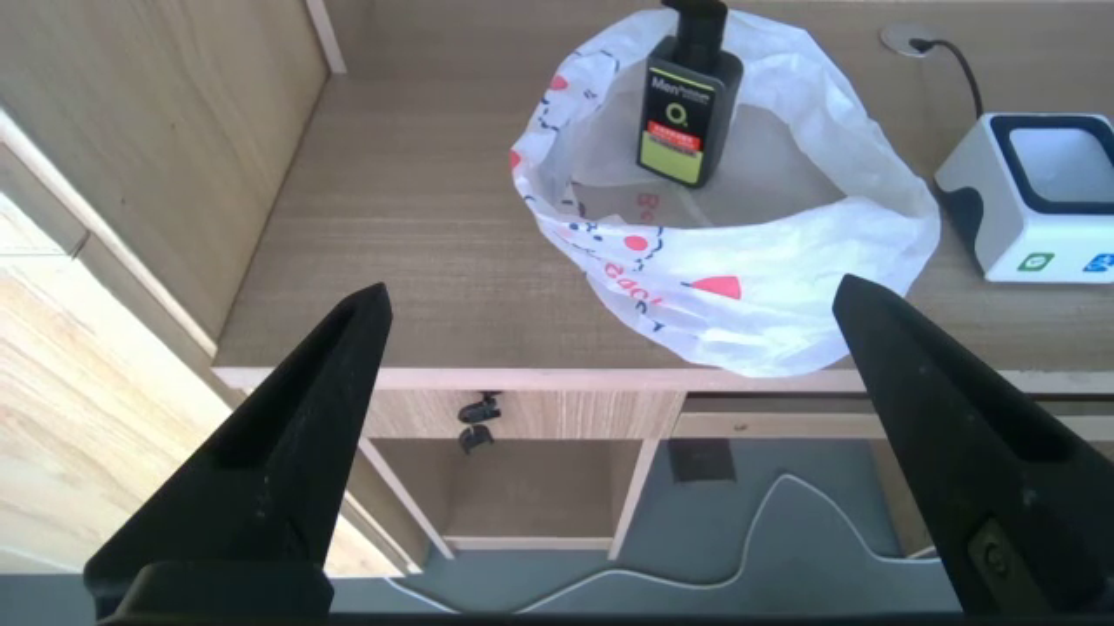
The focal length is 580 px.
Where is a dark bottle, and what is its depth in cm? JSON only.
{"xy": [693, 72], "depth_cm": 39.1}
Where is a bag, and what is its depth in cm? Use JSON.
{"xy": [714, 261], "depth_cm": 28.0}
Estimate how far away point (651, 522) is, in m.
1.018
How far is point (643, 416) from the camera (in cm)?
46.3
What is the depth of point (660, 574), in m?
0.971
